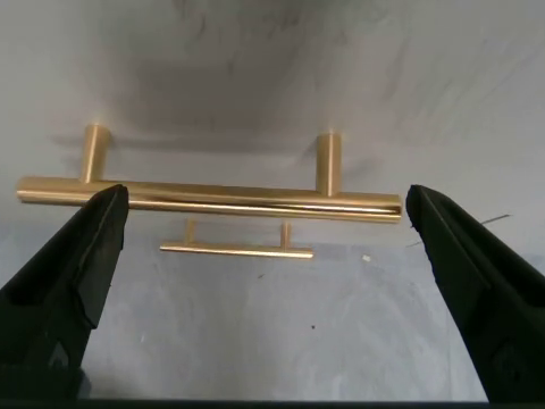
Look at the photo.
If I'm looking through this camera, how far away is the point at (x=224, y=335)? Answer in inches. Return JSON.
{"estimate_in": 20.3}
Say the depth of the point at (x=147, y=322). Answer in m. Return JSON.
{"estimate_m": 0.510}
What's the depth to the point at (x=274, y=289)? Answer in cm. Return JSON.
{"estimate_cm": 51.7}
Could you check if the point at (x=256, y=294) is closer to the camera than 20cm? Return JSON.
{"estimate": false}
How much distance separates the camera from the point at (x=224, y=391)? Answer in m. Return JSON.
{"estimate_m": 0.510}
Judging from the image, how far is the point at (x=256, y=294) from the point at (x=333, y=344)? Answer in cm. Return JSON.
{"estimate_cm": 12.8}
